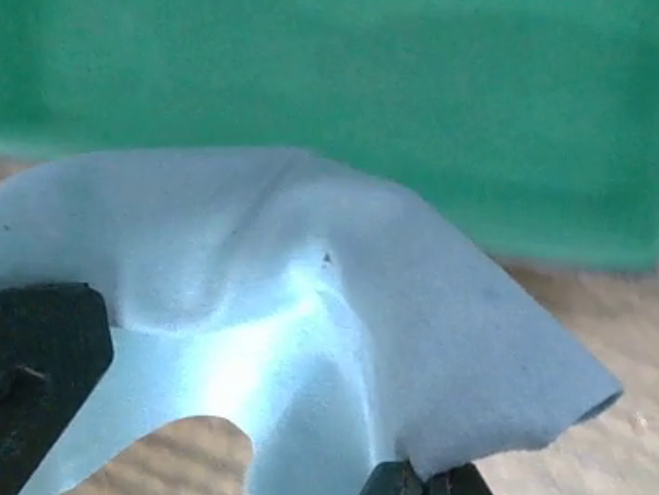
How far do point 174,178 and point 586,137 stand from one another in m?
0.079

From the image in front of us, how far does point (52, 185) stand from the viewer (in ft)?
0.396

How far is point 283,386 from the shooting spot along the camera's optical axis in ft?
0.468

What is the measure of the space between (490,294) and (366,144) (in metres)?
0.068

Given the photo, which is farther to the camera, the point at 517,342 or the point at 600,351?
the point at 600,351

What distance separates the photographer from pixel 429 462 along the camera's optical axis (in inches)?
3.47

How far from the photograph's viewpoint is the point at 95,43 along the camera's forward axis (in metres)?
0.179

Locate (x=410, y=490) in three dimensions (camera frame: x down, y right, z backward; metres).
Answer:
(0.029, 0.010, -0.084)

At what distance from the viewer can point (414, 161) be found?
0.500 ft

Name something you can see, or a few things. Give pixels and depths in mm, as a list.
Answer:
- case (342, 21): 154 mm

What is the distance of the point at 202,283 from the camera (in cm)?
12.6

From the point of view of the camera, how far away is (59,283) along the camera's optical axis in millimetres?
120

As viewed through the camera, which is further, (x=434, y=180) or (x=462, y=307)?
(x=434, y=180)

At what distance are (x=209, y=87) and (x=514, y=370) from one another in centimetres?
10.7

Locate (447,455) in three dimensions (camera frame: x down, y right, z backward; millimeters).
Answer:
(26, 15, -88)

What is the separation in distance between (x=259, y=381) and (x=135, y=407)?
0.085 ft

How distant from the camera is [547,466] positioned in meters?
0.154

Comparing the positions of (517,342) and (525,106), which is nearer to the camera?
(517,342)
